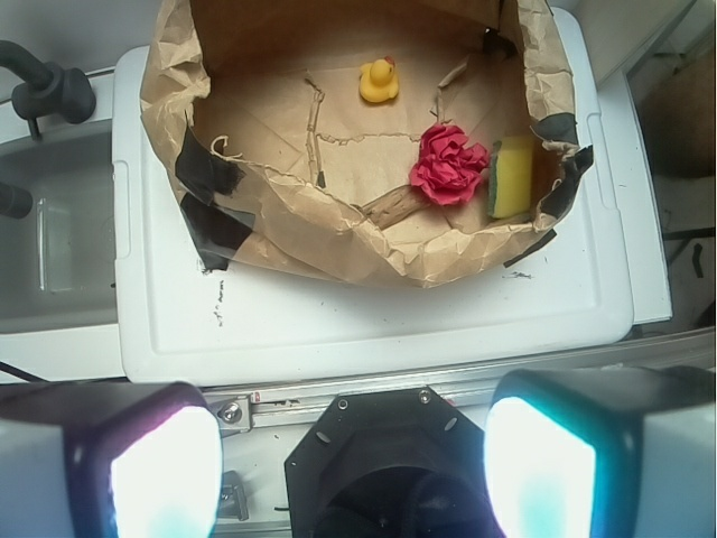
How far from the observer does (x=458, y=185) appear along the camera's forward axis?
0.259 metres

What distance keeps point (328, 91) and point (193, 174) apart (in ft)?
0.543

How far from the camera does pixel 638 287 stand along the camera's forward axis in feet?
0.933

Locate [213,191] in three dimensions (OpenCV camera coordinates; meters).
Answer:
(-0.066, -0.043, 0.190)

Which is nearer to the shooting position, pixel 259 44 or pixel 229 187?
pixel 229 187

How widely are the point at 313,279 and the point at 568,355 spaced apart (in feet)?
0.689

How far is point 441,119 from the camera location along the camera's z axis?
0.968 ft

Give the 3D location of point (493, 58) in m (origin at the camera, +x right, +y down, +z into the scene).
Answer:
(0.123, -0.174, 0.287)

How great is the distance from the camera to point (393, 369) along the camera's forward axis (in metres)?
0.284

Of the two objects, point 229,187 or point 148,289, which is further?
point 148,289

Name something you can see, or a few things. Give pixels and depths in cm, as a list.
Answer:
- duck [380, 81]: 28.3 cm

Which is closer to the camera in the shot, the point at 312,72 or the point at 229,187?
the point at 229,187

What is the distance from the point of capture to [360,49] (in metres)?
0.301

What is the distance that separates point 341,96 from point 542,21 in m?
0.158

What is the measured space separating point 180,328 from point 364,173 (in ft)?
0.631

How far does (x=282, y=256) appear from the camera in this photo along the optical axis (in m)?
0.240

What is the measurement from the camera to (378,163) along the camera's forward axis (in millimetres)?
296

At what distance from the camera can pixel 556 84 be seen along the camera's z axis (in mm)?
191
